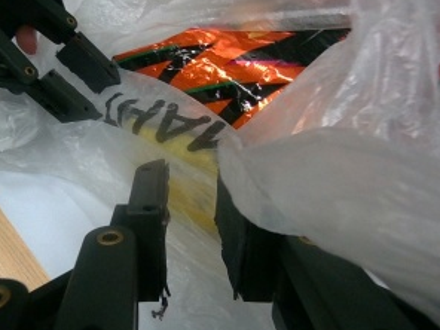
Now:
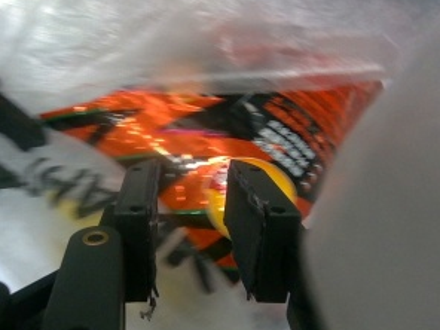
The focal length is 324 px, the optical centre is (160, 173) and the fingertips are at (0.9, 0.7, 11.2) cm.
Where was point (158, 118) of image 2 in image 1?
[228, 52]
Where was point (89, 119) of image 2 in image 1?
[160, 57]
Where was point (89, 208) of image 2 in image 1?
[170, 133]
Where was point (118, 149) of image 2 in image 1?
[189, 83]
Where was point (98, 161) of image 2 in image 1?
[172, 93]
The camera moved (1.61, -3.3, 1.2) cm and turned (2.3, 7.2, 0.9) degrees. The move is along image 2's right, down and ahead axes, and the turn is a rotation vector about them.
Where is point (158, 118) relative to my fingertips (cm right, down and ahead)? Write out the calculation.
In image 1: (228, 52)
Lens distortion: small
Without the rotation = (228, 52) rotated by (-2.3, -7.2, -0.9) degrees = (184, 68)
Disparity in y = 68 − 118 = -50 px
Pixels from centre = 68 − 173 = -105 px
Depth = (focal length × move down − pixels from centre × move ahead) ÷ disparity = (324 × (-3.3) − (-105) × 1.2) ÷ (-50) = (-1069.2 − (-126)) ÷ (-50) = -943.2 ÷ (-50) = 18.9 cm
Right of the camera = (x − centre x) × depth ÷ focal length = (158 − 160) × 18.9 ÷ 324 = -0.1 cm
Down from the camera = (y − centre y) × depth ÷ focal length = (118 − 173) × 18.9 ÷ 324 = -3.2 cm
Offset = (right, down, depth) − fingertips = (-0.1, -3.2, 18.9) − (0.9, 0.7, 11.2) = (-1.0, -3.9, 7.7) cm
Would closing now pinch that exact spot? no
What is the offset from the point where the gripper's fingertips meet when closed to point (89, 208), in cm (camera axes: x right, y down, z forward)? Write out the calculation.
In image 1: (170, 133)
Lens distortion: small
Without the rotation = (170, 133) rotated by (-2.3, -7.2, -0.9) degrees = (129, 146)
Disparity in y = 146 − 208 = -62 px
Pixels from centre = 146 − 173 = -27 px
Depth = (focal length × move down − pixels from centre × move ahead) ÷ disparity = (324 × (-3.3) − (-27) × 1.2) ÷ (-62) = (-1069.2 − (-32.4)) ÷ (-62) = -1036.8 ÷ (-62) = 16.7 cm
Right of the camera = (x − centre x) × depth ÷ focal length = (89 − 160) × 16.7 ÷ 324 = -3.7 cm
Down from the camera = (y − centre y) × depth ÷ focal length = (208 − 173) × 16.7 ÷ 324 = 1.8 cm
Offset = (right, down, depth) − fingertips = (-3.7, 1.8, 16.7) − (0.9, 0.7, 11.2) = (-4.6, 1.1, 5.5) cm
Would closing now pinch that exact spot? no
